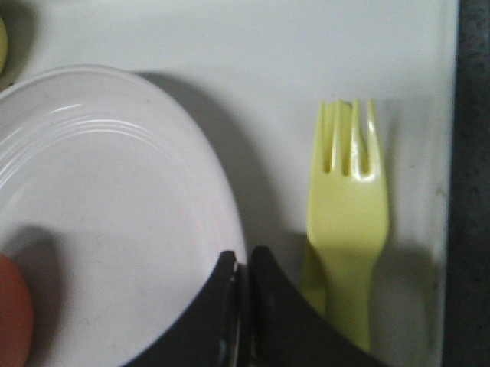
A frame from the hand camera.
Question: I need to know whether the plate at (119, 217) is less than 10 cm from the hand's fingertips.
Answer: yes

